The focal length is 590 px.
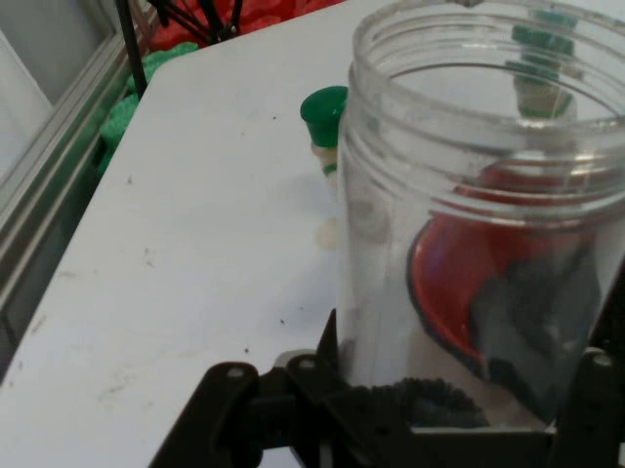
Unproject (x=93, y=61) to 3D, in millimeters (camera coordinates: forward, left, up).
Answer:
(1022, 376, 297)

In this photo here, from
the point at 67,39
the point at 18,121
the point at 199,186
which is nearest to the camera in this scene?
the point at 199,186

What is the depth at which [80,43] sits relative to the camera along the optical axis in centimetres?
105.2

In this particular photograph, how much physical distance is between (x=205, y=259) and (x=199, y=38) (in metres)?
0.629

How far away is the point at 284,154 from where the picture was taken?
0.547 meters

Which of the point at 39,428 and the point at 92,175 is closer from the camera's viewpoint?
the point at 39,428

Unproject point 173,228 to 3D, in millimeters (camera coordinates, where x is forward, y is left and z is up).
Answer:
(516, 121, 5)

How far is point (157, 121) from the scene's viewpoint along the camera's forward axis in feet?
2.311

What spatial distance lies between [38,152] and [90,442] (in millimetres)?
549

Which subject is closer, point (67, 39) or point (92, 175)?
point (92, 175)

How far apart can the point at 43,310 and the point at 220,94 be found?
33.4 centimetres

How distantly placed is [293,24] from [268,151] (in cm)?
30.7

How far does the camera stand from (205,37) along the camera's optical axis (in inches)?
38.20

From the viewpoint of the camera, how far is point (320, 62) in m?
0.674

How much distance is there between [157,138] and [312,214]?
0.284 m

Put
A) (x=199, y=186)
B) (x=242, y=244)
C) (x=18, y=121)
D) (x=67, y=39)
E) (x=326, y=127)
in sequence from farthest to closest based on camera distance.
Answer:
(x=67, y=39)
(x=18, y=121)
(x=199, y=186)
(x=242, y=244)
(x=326, y=127)

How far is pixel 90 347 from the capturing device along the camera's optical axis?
0.434 metres

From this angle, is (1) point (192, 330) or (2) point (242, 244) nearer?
(1) point (192, 330)

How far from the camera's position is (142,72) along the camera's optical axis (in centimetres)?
84.1

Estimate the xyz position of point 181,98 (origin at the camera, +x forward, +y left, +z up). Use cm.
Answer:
(73.2, 16.2, 16.8)

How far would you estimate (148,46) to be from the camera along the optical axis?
1139 millimetres

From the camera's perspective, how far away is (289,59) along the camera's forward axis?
709 millimetres

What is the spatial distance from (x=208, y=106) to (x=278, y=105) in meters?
0.104
